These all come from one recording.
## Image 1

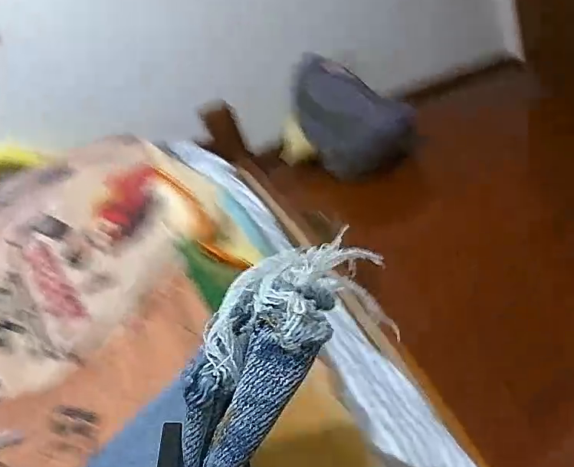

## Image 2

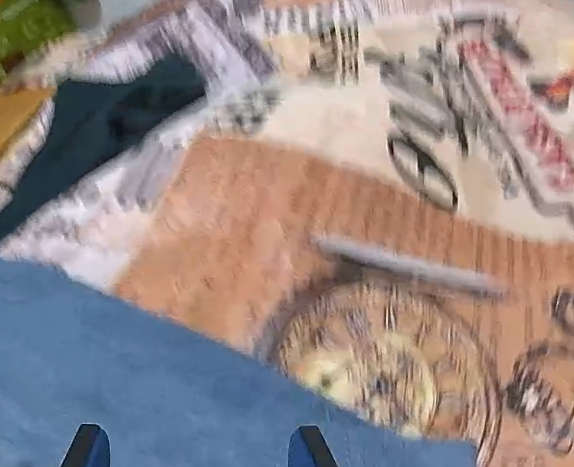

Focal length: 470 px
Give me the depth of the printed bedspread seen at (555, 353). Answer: ~0.23 metres
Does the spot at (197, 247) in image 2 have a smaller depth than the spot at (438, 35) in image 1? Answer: yes
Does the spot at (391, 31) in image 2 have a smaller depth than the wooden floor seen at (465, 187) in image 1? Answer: yes
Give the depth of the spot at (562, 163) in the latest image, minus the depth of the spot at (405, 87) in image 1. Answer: -1.53 metres
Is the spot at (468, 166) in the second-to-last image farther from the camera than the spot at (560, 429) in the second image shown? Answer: yes
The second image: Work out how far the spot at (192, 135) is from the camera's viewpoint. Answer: ~0.32 metres
